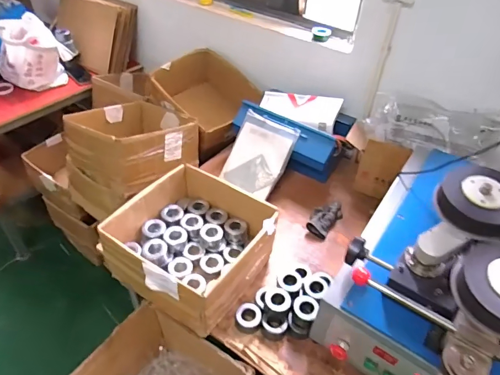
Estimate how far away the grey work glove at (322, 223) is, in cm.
116.5
